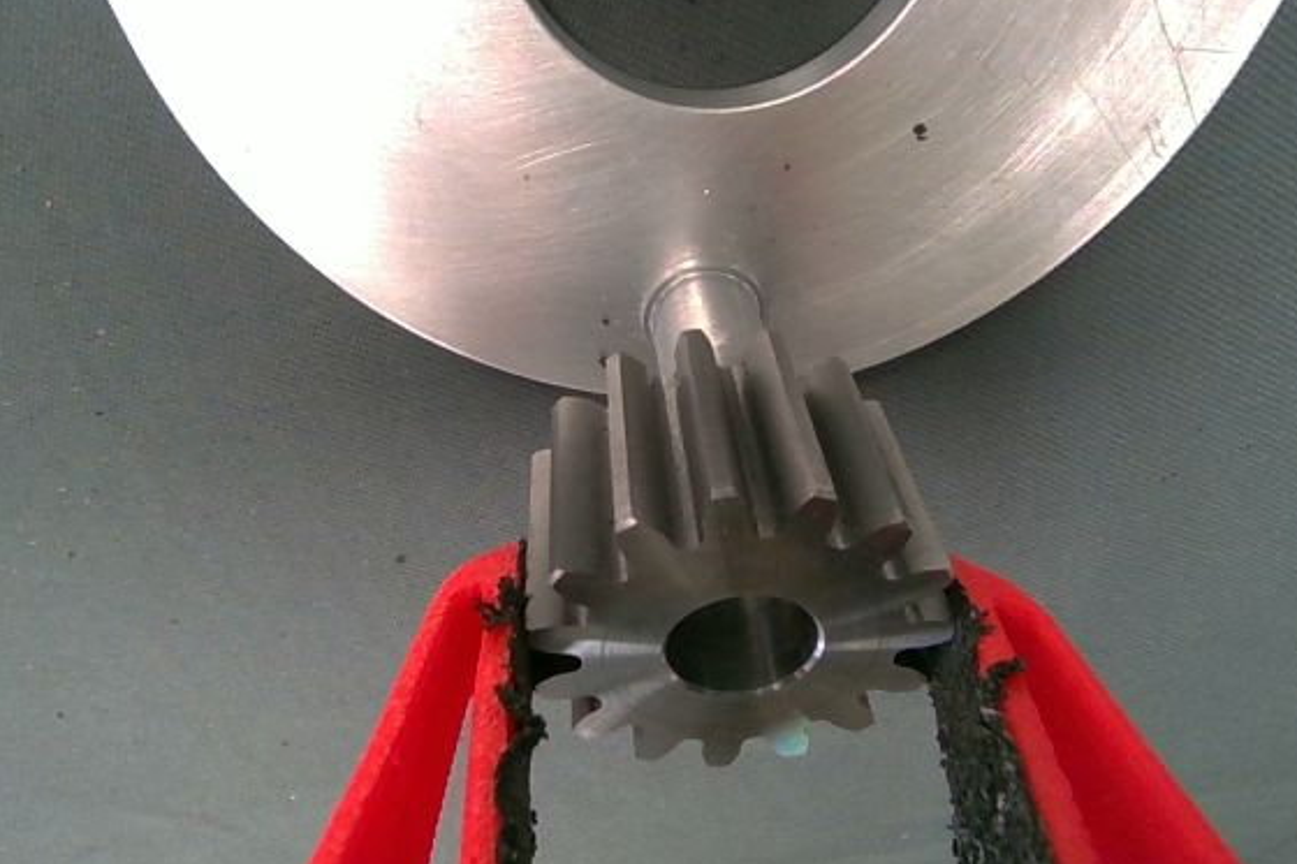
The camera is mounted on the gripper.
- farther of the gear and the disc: the disc
